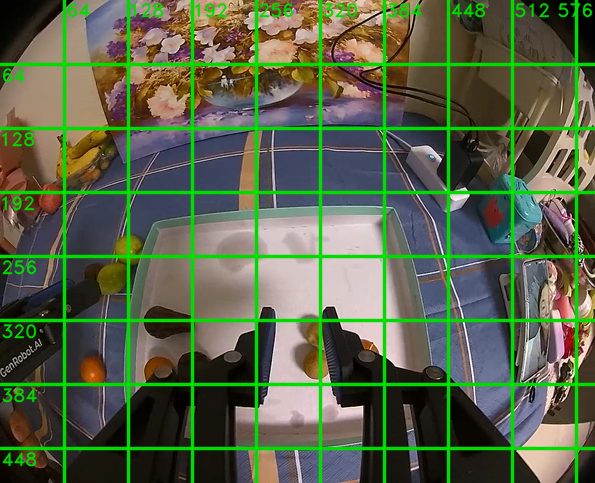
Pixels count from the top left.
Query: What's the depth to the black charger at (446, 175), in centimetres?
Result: Approximately 24.8 cm
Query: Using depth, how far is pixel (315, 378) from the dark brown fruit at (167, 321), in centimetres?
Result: Approximately 14.5 cm
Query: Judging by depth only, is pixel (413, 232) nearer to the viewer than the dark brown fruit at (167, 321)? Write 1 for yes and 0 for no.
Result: 0
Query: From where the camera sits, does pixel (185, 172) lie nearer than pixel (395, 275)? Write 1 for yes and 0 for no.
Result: 0
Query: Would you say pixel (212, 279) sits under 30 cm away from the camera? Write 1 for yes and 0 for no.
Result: 1
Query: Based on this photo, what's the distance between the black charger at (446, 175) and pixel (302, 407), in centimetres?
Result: Approximately 32.5 cm
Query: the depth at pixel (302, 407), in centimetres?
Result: Approximately 17.3 cm
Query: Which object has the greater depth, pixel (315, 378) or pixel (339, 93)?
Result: Pixel (339, 93)
